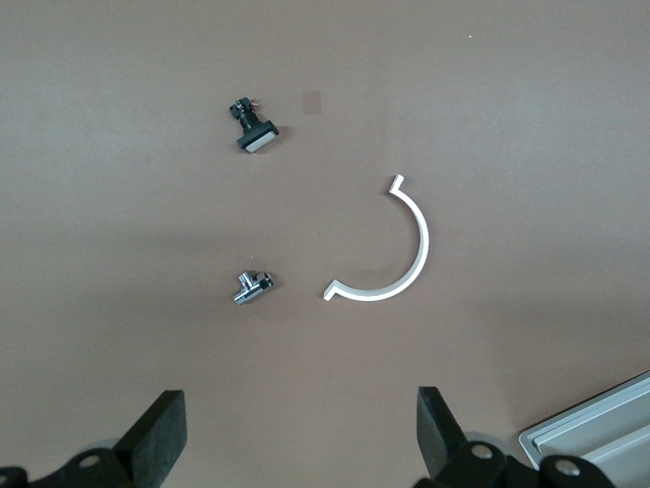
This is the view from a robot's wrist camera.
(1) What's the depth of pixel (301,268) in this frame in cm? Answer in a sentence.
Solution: It's roughly 55.7 cm from the lens.
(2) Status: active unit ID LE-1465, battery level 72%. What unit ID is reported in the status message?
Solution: The reported unit ID is LE-1465.
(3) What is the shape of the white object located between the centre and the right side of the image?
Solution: A curved arc, like a C
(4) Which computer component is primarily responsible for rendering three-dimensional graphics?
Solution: The graphics processing unit (GPU)
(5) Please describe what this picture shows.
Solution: The picture shows a few small objects, including a white curved piece, a shiny metallic fitting and a dark item with a pale end, with black gripper fingers at the lower edge and part of a grey tray-like object in the corner.
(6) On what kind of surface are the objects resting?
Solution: A plain, smooth beige-brown surface
